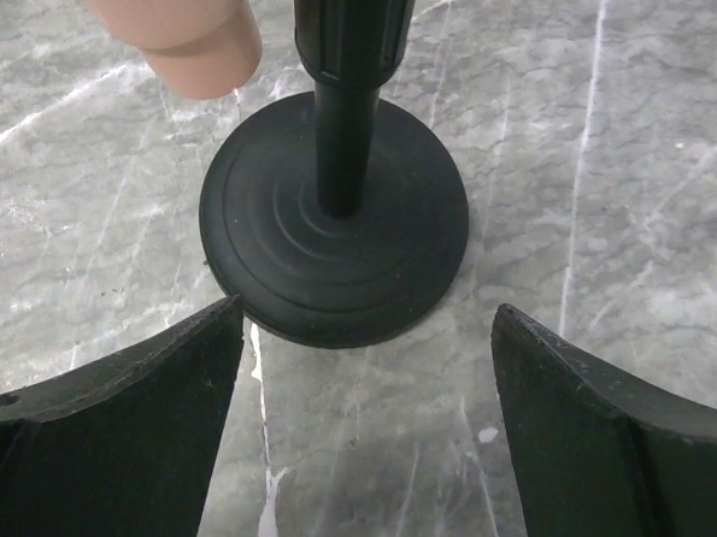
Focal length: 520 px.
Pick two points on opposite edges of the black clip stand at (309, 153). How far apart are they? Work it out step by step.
True size: about 9.5 cm
Edge pixels: (218, 153), (447, 153)
Size in pixels = 447 - 218 = 229 px
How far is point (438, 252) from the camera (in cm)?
21.2
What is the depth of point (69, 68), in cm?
22.5
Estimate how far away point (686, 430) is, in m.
0.064
